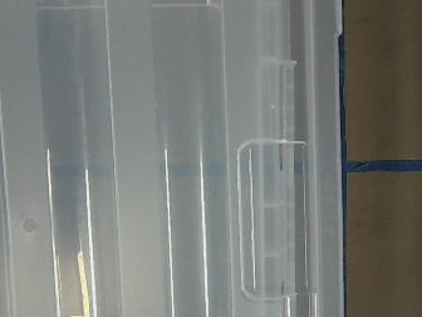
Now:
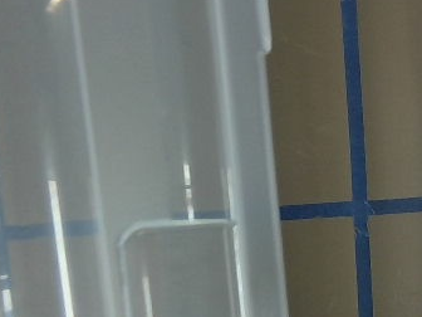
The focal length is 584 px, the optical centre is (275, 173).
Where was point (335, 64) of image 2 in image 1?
out of view
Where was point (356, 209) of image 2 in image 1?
out of view
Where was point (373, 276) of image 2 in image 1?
out of view
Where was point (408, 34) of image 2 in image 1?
out of view
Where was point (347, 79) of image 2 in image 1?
out of view
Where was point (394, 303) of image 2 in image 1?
out of view
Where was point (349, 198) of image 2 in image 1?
out of view
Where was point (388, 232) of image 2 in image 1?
out of view
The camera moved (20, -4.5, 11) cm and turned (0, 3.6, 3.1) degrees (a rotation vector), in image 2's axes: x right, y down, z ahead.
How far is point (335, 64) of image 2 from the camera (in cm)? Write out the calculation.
Match in image 1: out of view, so can't triangulate
Depth by eye ≈ 37.2 cm
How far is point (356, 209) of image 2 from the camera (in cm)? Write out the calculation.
Match in image 1: out of view, so can't triangulate
Depth by eye ≈ 38.3 cm
